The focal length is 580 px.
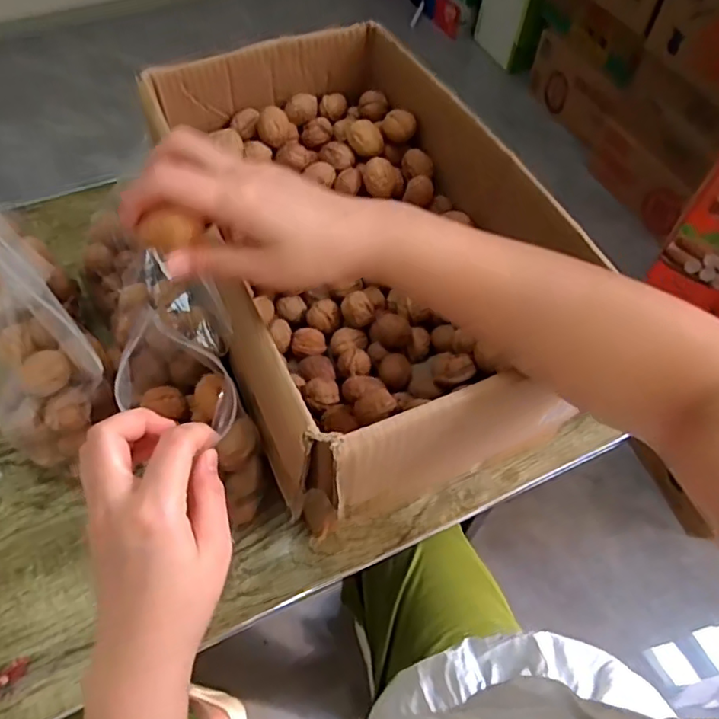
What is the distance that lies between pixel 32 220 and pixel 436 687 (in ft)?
2.100

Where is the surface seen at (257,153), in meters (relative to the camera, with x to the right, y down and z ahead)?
(-0.101, -0.204, 0.569)

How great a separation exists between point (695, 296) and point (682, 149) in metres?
0.762

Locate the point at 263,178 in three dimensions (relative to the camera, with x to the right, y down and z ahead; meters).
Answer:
(-0.053, -0.100, 0.319)

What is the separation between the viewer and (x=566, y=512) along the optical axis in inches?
47.84

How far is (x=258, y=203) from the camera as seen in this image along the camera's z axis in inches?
12.32

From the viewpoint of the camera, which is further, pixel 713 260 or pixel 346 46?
pixel 713 260

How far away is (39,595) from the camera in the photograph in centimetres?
45.4

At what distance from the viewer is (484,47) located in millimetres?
2286

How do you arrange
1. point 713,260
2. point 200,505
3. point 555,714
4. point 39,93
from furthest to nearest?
point 39,93, point 713,260, point 200,505, point 555,714

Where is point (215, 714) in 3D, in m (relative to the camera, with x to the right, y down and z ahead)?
(-0.241, 0.595, 0.970)

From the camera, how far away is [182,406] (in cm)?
44.4

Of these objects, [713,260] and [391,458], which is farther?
[713,260]

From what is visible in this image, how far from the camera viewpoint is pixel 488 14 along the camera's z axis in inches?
86.70

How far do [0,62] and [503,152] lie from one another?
2010 millimetres

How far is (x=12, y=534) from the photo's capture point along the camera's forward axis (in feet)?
1.562

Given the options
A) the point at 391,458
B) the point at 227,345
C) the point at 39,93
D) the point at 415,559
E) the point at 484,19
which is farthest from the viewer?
the point at 484,19

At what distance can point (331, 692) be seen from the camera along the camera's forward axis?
105.3 cm

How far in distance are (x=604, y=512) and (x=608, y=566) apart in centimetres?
10.7

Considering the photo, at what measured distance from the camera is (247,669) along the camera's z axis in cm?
105.8

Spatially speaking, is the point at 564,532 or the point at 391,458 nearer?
the point at 391,458

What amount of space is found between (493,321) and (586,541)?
1.045 meters

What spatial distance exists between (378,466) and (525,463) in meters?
0.220
